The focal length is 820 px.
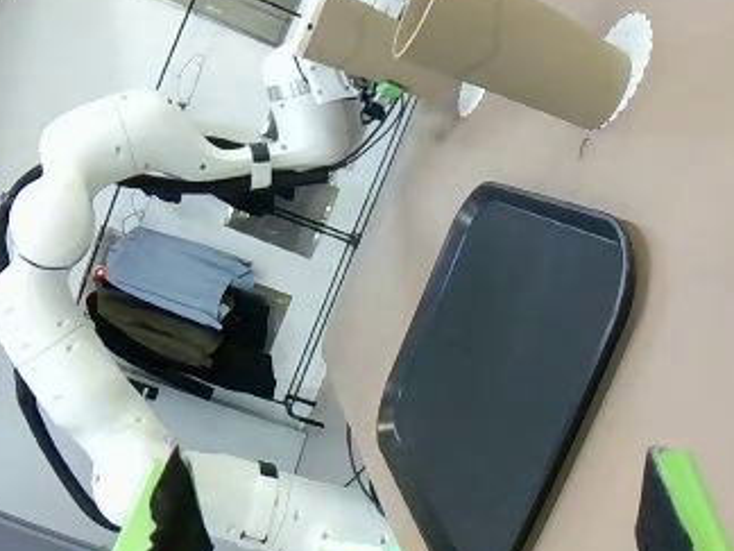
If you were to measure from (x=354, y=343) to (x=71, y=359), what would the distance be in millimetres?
345

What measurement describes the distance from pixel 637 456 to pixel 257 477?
0.69 m

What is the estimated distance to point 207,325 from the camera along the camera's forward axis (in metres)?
4.06

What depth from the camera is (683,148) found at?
45.6 centimetres

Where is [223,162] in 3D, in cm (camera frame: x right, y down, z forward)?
(-19.1, -14.9, 107.3)

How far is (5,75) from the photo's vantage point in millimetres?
3953

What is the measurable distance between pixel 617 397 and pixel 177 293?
375.7cm

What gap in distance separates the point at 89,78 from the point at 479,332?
3.85m

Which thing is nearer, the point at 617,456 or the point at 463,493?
the point at 617,456

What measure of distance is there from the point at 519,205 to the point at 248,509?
21.76 inches

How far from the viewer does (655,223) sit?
0.46 metres

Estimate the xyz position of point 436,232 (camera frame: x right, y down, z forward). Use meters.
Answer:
(0.072, -0.045, 0.857)

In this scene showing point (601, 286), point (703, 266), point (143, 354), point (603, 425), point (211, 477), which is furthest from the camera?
point (143, 354)

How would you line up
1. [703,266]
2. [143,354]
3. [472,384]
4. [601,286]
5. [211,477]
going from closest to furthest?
[703,266]
[601,286]
[472,384]
[211,477]
[143,354]

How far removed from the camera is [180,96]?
162.00 inches

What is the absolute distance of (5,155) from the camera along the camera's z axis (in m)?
4.01

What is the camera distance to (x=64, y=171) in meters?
0.94

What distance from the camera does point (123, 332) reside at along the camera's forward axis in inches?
156.08

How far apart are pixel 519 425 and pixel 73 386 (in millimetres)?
586

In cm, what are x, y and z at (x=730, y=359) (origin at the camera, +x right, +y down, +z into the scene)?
(17.0, 4.1, 35.9)

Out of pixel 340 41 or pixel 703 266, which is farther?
pixel 340 41

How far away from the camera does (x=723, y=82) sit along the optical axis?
43.5 cm

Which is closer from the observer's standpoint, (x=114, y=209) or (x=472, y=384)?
(x=472, y=384)
